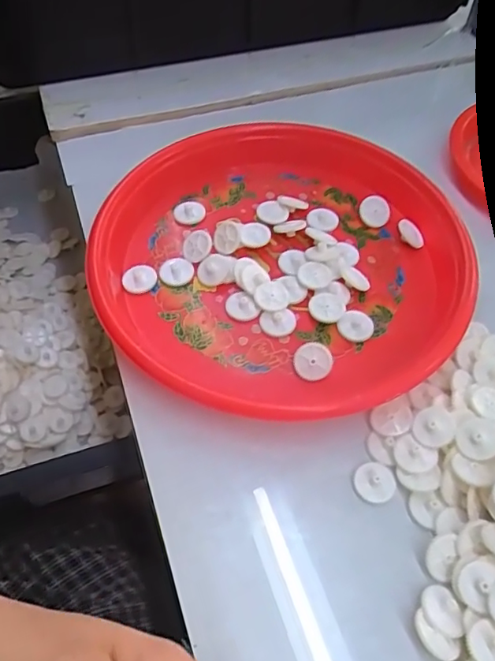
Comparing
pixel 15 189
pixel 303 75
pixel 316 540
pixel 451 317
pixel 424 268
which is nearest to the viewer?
pixel 316 540

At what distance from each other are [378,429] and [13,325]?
1.210 ft

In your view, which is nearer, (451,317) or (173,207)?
(451,317)

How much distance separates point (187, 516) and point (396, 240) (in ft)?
0.755

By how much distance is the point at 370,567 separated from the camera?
25.3 cm

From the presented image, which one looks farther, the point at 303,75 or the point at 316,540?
the point at 303,75

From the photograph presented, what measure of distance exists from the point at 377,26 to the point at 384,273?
322mm

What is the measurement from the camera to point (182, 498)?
26.9cm

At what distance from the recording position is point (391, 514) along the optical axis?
0.870ft

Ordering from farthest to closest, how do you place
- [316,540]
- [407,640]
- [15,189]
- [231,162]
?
[15,189] > [231,162] > [316,540] > [407,640]

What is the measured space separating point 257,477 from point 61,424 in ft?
0.841

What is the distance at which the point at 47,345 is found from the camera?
49.6 centimetres

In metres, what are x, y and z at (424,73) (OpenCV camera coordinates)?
(0.164, -0.238, 0.490)

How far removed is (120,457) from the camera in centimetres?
38.1

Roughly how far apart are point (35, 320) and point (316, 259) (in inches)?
11.98

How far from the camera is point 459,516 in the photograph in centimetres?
26.3

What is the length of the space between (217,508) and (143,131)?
0.315 metres

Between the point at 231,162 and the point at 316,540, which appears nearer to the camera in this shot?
the point at 316,540

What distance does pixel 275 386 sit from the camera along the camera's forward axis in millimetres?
302

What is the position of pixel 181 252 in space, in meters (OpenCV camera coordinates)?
(-0.044, -0.053, 0.356)

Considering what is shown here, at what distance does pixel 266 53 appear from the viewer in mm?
501

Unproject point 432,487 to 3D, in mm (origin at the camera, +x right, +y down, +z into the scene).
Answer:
(93, 80, 267)

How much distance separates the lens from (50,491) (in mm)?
435
